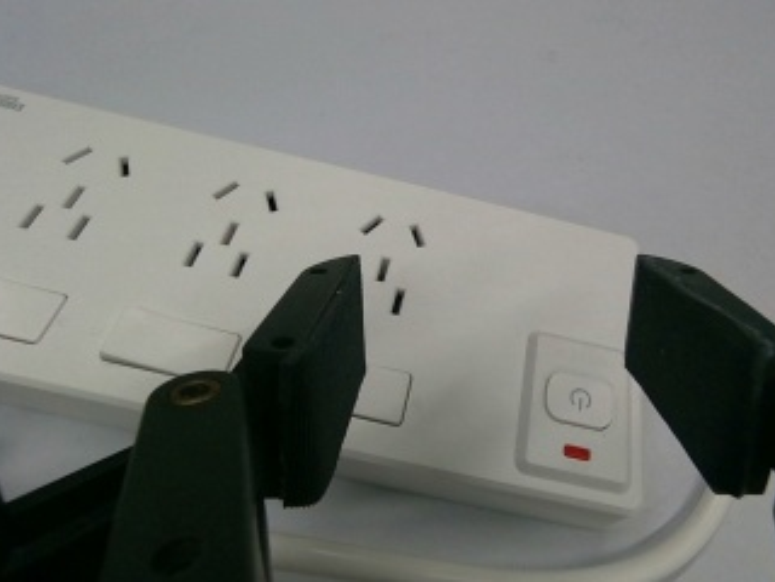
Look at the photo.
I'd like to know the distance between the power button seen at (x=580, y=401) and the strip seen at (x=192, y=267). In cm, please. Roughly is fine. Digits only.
11
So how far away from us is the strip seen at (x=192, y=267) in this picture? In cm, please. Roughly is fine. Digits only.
14
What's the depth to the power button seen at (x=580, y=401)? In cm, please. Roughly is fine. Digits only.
13
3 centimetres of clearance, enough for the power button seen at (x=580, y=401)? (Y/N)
Y
